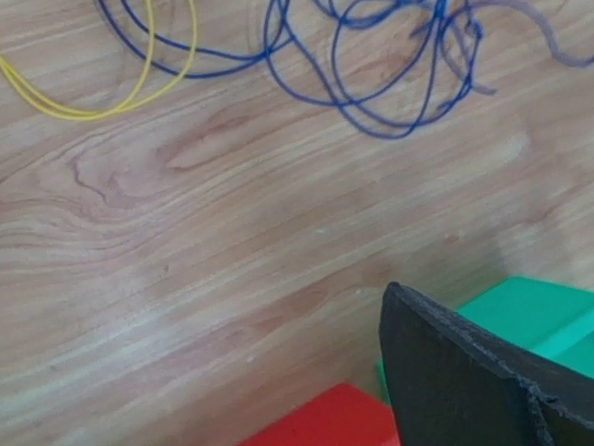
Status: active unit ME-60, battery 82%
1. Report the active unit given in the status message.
ME-60
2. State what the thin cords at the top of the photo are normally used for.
Cord like this is normally used for tying or threading things together.
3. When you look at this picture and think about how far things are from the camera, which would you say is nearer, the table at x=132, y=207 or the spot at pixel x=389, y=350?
The spot at pixel x=389, y=350.
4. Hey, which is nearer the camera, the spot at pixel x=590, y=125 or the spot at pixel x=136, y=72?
The spot at pixel x=136, y=72.
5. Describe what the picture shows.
A wood-grain surface with loops of thin cord lying at the top, and brightly coloured objects at the bottom partly hidden by a dark gripper part.
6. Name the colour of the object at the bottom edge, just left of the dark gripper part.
Red
